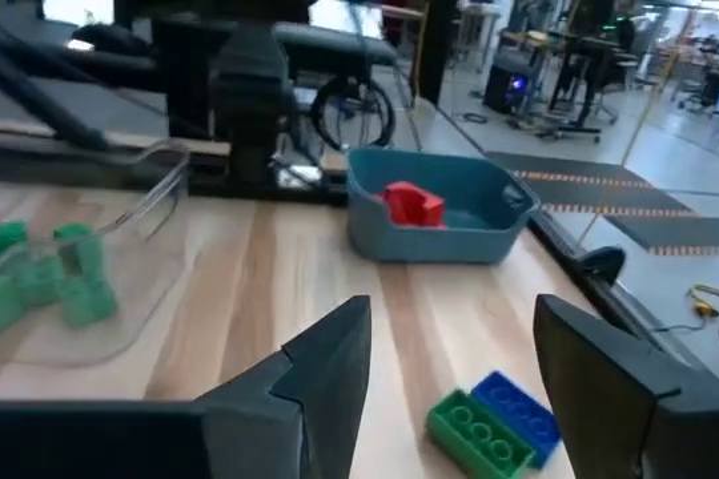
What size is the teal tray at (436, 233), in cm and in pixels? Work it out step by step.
True span ≈ 21.0 cm
Opposite edges: (348, 204), (539, 207)
Apparent span = √((539 − 348)² + (207 − 204)²) = 191 px
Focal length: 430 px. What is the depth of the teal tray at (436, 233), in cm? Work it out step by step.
Depth = focal length × true span ÷ apparent span = 430 × 21.0 ÷ 191 = 47.3 cm
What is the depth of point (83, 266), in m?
0.273
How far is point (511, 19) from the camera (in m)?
5.227
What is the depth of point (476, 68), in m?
5.707
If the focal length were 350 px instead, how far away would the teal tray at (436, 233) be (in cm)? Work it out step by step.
Depth = focal length × true span ÷ apparent span = 350 × 21.0 ÷ 191 = 38.5 cm
